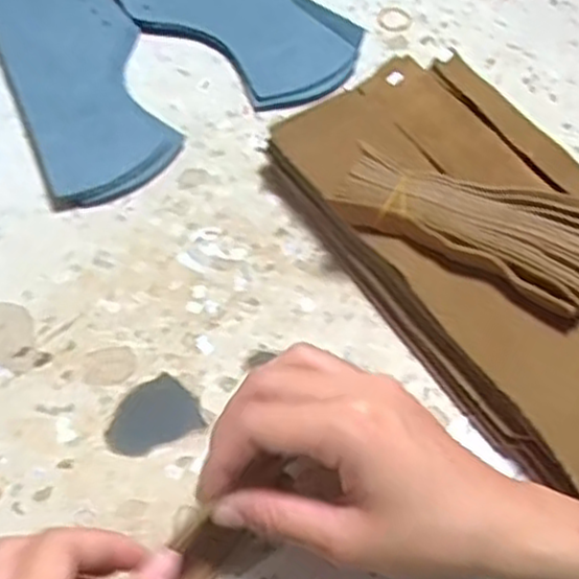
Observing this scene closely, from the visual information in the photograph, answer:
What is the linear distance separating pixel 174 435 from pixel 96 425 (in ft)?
0.119

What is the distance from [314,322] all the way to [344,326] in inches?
0.61

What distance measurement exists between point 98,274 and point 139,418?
8.5 cm

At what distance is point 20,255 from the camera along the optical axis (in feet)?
1.393

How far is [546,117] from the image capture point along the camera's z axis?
1.541ft

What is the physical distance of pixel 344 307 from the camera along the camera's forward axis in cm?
40.5

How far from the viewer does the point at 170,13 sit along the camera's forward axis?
50.7cm

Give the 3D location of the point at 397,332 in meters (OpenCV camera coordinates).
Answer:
(0.054, 0.022, 0.394)

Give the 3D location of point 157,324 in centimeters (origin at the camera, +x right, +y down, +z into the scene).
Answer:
(-6.6, 1.8, 40.2)

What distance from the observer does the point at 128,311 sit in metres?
0.406

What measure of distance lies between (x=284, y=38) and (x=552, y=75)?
0.544 feet

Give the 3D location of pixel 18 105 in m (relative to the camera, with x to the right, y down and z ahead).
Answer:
(-0.157, -0.107, 0.474)

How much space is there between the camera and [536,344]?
0.357 m

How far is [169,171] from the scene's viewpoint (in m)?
0.453

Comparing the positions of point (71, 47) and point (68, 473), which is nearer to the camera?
point (68, 473)

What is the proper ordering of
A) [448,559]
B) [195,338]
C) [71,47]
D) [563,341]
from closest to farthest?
[448,559]
[563,341]
[195,338]
[71,47]

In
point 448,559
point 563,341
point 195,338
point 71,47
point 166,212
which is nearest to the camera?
point 448,559

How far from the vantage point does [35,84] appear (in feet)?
1.578

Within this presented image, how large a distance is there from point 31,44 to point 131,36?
0.059m

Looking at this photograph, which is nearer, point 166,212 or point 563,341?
point 563,341

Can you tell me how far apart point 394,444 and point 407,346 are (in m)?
0.111

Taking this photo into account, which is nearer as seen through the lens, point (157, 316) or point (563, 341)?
point (563, 341)

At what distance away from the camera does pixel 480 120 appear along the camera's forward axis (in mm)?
420
